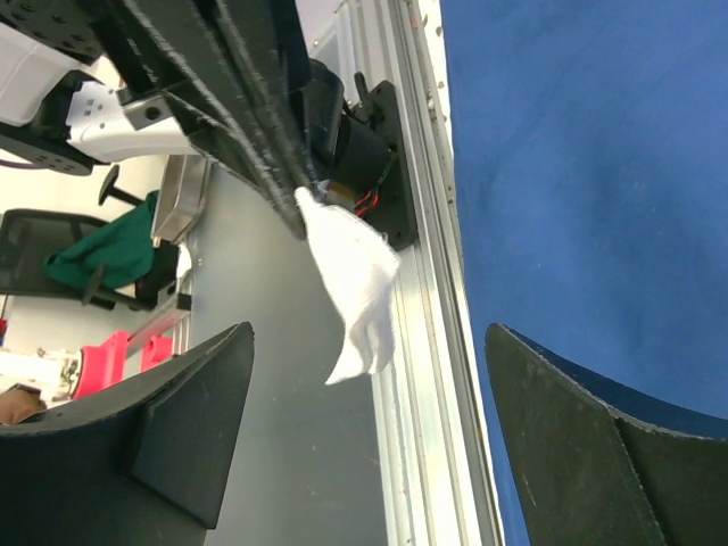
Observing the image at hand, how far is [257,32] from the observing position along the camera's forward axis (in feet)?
0.431

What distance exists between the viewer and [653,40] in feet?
0.928

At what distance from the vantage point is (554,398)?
93 millimetres

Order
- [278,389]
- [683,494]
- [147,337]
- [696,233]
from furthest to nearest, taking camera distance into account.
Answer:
[147,337] → [278,389] → [696,233] → [683,494]

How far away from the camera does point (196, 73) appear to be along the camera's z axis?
0.130 meters

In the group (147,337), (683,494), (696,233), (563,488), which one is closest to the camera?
(683,494)

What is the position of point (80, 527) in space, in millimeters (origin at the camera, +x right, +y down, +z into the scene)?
(-43, 36, 65)

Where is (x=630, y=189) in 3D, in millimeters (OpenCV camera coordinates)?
(160, -56, 275)

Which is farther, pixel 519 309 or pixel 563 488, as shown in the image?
pixel 519 309

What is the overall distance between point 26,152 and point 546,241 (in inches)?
18.48

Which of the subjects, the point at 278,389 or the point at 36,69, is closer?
the point at 36,69

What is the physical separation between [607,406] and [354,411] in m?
0.357

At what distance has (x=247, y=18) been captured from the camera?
130mm

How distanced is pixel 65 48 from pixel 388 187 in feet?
0.878

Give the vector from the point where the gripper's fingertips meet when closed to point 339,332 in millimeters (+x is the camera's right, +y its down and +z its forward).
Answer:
(-33, 35, 307)

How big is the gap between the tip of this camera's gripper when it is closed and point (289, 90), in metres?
0.107

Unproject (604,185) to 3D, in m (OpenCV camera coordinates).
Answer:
(0.150, -0.061, 0.287)

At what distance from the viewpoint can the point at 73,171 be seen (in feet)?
1.482

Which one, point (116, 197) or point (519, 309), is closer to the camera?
point (519, 309)

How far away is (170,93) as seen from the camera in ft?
0.524

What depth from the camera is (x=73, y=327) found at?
1.925 metres

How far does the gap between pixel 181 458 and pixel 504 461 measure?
0.845 ft

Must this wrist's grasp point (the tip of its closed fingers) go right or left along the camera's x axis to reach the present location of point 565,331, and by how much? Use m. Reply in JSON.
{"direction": "right", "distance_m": 0.125}

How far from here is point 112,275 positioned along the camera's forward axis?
6.017 feet

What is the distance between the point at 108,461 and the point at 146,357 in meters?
0.807

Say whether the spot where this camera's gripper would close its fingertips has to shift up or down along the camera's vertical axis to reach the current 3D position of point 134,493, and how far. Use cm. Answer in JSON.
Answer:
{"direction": "down", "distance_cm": 1.9}

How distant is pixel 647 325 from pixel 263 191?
224 mm
